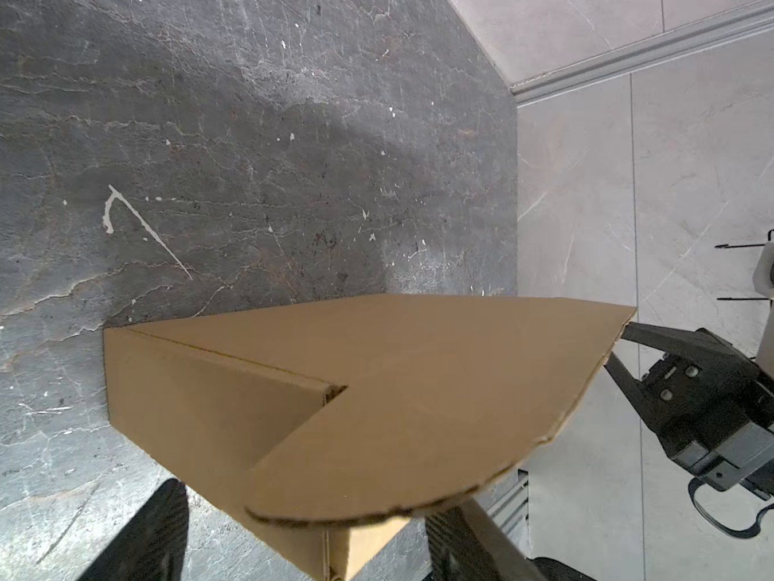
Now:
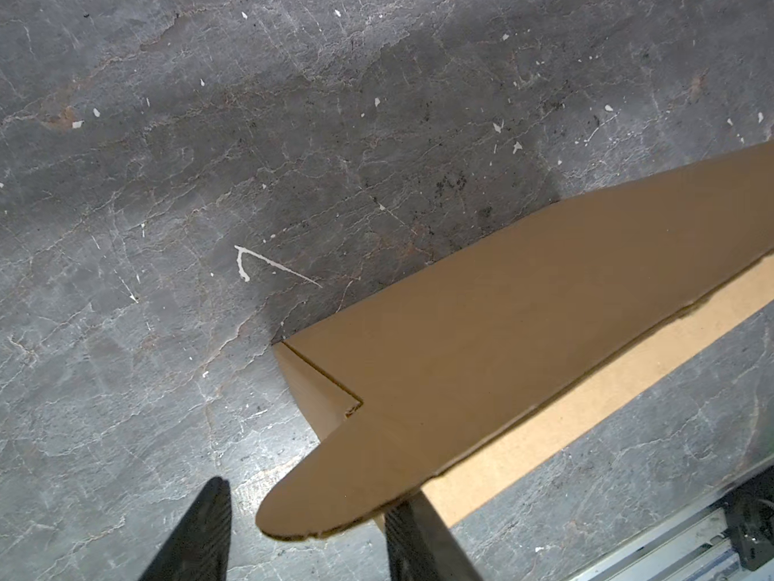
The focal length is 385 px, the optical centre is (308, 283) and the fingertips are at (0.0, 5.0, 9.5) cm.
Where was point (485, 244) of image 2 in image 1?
[342, 300]
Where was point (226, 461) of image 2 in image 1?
out of view
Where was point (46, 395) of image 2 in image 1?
out of view
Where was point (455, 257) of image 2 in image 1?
[323, 303]
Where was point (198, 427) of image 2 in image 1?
out of view
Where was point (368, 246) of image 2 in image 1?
[249, 259]
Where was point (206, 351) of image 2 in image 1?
[13, 297]
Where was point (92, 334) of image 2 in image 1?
out of view
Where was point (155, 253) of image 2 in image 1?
out of view
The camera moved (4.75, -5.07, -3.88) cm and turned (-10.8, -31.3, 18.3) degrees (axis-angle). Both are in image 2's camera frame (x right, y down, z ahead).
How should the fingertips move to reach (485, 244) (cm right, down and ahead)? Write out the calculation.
Match in image 1: (342, 300)
Lens distortion: small
With the camera's turn undone = (342, 300) rotated by (10.8, 31.3, -18.3) degrees = (581, 167)
Parallax in x = 581 − 485 = 96 px
Pixels from centre = 581 − 308 = 273 px
Depth = (focal length × move right − pixels from centre × move ahead) ÷ parallax = (385 × 4.75 − 273 × (-3.88)) ÷ 96 = (1828.75 − (-1059.24)) ÷ 96 = 2887.99 ÷ 96 = 30.1 cm
Right of the camera ≈ 13.8 cm
Down from the camera ≈ -2.8 cm
Offset = (right, down, depth) − fingertips = (13.8, -2.8, 30.1) − (0.0, 5.0, 9.5) = (13.8, -7.8, 20.6) cm
Would the fingertips close on that exact spot? no
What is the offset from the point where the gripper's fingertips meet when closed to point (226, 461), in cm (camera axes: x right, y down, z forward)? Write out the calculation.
Match in image 1: out of view, so can't triangulate
Depth by eye ≈ 27.0 cm
Right of the camera ≈ -5.8 cm
Down from the camera ≈ 11.7 cm
Offset = (right, down, depth) − fingertips = (-5.8, 11.7, 27.0) − (0.0, 5.0, 9.5) = (-5.8, 6.7, 17.5) cm
Would the fingertips close on that exact spot? no
